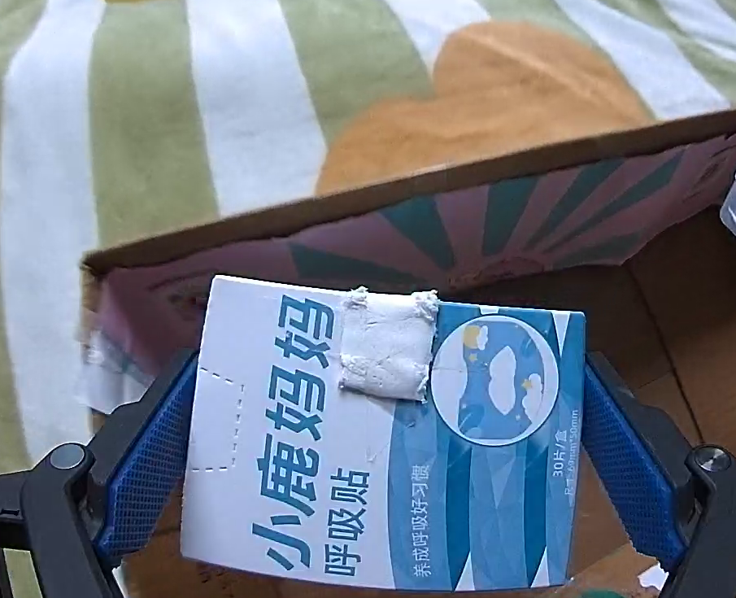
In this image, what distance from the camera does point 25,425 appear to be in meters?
0.210

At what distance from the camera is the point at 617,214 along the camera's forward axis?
0.627 feet

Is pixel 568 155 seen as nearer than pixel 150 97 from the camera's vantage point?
Yes

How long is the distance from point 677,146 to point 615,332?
0.100 metres

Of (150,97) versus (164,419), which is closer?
(164,419)

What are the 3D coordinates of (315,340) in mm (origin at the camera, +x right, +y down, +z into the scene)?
(-11, 9, 103)

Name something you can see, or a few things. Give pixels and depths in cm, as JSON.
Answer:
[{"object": "blue-and-white carton", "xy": [384, 441], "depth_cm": 9.8}]

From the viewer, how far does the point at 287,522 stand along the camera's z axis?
0.309ft

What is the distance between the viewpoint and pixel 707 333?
0.222 metres

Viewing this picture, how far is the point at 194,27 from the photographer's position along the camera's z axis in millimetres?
293

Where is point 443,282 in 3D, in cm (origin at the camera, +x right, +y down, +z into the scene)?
(3.2, -0.7, 21.0)

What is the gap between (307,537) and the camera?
93mm

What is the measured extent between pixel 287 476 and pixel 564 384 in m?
0.061

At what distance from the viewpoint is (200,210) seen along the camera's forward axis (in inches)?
10.16

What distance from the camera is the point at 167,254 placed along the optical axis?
14.5 centimetres

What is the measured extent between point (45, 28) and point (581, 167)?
0.398m

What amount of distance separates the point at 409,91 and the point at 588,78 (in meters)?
0.123

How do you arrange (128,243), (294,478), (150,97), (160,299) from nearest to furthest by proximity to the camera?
(294,478)
(128,243)
(160,299)
(150,97)
